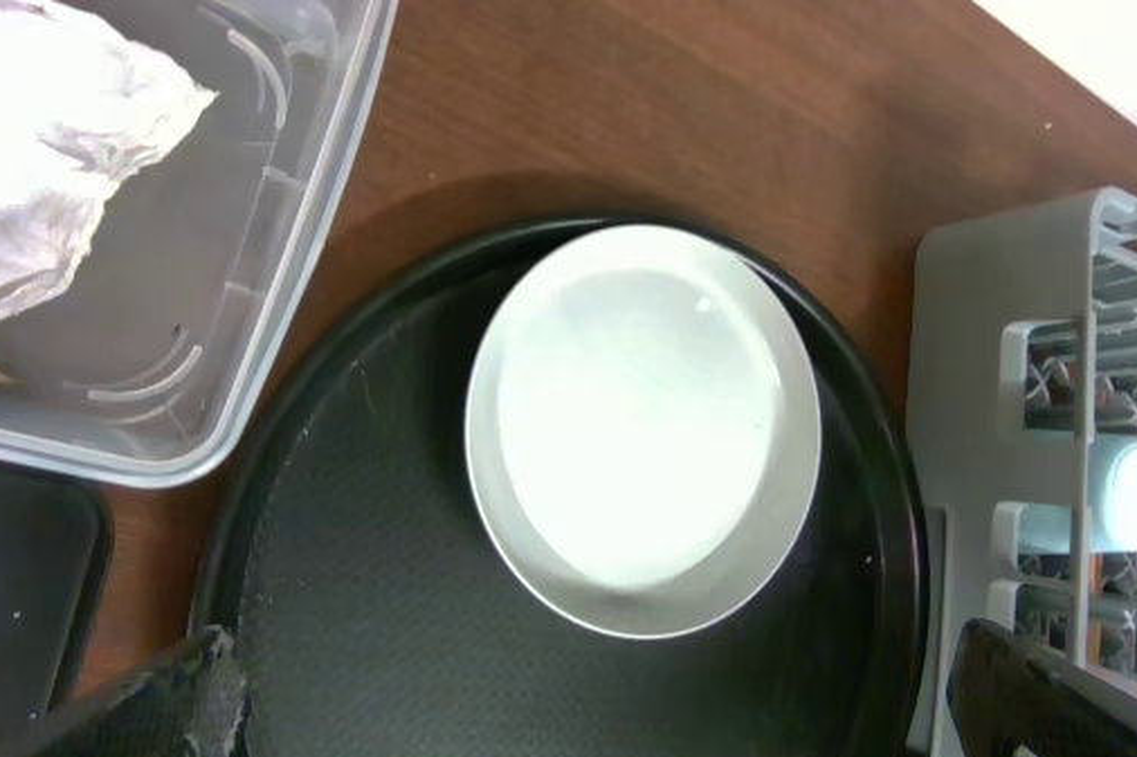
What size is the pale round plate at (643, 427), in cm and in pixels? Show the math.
Real size ≈ 18.9 cm
Opposite edges: (643, 227), (643, 639)
Apparent size = 639 − 227 = 412 px
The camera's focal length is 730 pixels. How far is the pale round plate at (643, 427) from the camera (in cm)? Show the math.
Depth = focal length × real size ÷ apparent size = 730 × 18.9 ÷ 412 = 33.5 cm
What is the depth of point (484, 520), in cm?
29.6
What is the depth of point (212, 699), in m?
0.09
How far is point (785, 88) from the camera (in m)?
0.41
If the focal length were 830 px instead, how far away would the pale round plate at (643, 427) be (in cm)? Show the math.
Depth = focal length × real size ÷ apparent size = 830 × 18.9 ÷ 412 = 38.1 cm
